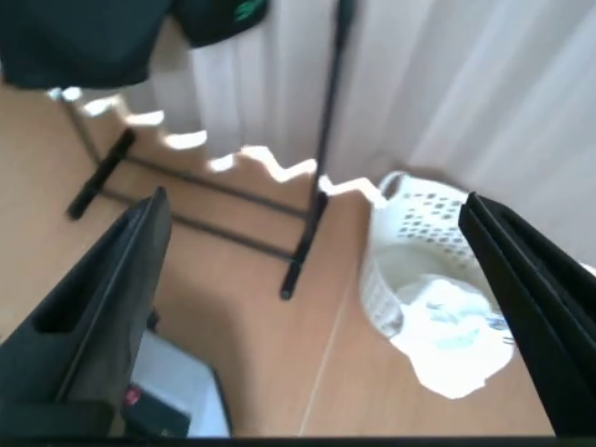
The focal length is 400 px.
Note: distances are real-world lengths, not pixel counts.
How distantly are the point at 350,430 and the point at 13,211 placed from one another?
1278 mm

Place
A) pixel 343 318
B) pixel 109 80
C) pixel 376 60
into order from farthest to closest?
pixel 343 318 → pixel 376 60 → pixel 109 80

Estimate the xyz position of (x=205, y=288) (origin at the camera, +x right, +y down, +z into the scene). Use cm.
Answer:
(-29.0, 20.8, 124.4)

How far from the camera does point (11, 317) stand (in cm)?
111.4

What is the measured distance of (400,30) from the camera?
0.912 m

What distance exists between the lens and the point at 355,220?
56.23 inches

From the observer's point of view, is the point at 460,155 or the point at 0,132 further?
the point at 0,132

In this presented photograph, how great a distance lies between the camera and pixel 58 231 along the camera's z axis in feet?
4.219

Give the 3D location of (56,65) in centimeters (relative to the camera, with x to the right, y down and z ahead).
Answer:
(-42.7, -28.0, 68.7)

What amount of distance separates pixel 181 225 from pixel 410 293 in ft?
2.555

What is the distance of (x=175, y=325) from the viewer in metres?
1.173

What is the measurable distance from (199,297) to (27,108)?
3.612 feet

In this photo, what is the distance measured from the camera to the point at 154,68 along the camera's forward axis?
122.3 centimetres

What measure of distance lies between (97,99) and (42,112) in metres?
0.248

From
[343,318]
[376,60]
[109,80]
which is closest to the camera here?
[109,80]

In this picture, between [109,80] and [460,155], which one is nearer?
[109,80]

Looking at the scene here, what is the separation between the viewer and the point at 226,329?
118.4 centimetres

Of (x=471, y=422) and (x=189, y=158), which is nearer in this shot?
(x=471, y=422)

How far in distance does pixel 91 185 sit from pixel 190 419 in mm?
923

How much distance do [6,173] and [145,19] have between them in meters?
1.036

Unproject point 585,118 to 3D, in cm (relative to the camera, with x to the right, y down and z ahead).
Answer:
(66.9, -24.4, 92.5)

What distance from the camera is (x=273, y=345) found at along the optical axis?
1.174 metres

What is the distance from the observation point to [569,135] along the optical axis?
3.212 ft
